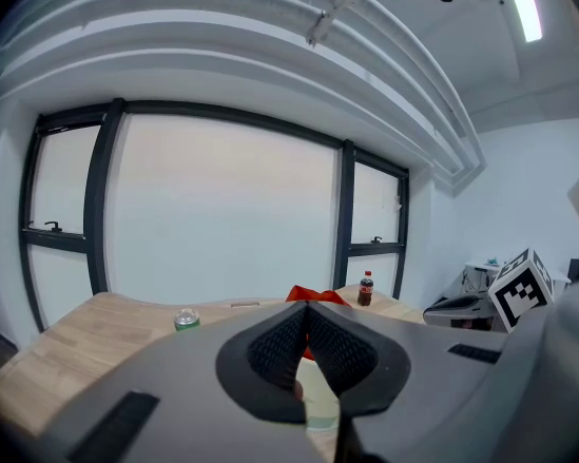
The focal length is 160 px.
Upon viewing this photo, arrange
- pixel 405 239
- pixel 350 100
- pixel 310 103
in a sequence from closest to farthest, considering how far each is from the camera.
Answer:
pixel 310 103
pixel 350 100
pixel 405 239

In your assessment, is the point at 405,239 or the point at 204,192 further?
the point at 405,239

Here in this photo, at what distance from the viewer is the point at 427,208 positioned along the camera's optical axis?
127.9 cm

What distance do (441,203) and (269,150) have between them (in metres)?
1.935

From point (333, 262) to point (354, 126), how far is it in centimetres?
104.6

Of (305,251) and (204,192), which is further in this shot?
(305,251)

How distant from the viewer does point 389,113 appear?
884mm

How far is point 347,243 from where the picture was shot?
1.191 metres

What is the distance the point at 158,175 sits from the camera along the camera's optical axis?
0.781m

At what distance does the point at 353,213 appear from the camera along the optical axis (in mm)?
1264

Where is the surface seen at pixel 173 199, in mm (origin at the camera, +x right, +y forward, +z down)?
(-685, 828, -178)

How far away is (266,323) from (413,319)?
725mm

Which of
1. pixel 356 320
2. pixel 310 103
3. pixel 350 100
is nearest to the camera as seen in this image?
pixel 356 320

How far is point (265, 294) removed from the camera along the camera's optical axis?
1.075 m

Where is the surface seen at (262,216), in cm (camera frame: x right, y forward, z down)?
(-17.9, 102.7, -9.5)

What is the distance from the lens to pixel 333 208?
1226 mm

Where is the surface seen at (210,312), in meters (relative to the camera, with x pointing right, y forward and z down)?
(-0.306, 0.552, 0.311)

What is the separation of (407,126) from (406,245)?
121.5 cm

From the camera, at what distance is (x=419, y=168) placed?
1.324 meters

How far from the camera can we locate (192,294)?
0.903 metres

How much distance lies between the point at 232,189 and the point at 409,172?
1.807 meters

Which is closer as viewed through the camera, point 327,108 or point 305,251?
point 327,108

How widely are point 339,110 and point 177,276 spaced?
1.392 metres
